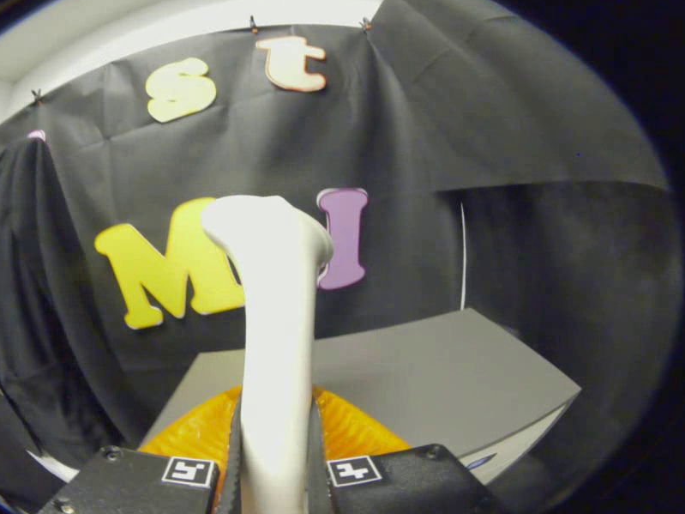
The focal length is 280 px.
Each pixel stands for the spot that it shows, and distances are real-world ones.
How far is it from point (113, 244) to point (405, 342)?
68.5 cm

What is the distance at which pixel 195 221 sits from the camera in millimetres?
569

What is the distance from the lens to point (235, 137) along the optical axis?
22.74 inches

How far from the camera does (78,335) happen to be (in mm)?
199

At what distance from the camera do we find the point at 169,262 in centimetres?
55.5

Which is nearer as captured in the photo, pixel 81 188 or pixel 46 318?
pixel 46 318

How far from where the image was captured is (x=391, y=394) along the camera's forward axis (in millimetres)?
289

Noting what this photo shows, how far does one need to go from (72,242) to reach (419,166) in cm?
74.6

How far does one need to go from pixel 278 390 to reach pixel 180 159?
0.659 m

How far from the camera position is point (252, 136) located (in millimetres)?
587

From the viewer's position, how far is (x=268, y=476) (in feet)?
0.246

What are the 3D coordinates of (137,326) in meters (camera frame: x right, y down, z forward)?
(-0.514, 0.200, 0.540)

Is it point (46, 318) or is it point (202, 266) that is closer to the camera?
point (46, 318)

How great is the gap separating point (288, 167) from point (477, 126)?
17.84 inches

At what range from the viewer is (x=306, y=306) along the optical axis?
132 mm

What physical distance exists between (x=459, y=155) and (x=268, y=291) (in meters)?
0.581

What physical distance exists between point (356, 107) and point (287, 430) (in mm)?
767

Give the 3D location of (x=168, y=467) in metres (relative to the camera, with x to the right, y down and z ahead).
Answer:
(-0.044, 0.068, 0.042)

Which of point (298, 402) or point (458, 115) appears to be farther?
point (458, 115)

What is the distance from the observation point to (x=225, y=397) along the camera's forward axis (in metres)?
0.109

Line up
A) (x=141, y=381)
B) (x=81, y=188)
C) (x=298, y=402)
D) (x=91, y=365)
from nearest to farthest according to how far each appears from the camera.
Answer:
(x=298, y=402)
(x=91, y=365)
(x=81, y=188)
(x=141, y=381)

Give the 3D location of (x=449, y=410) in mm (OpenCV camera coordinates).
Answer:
(131, 184, 242)

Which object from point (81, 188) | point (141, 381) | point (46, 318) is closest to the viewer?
point (46, 318)
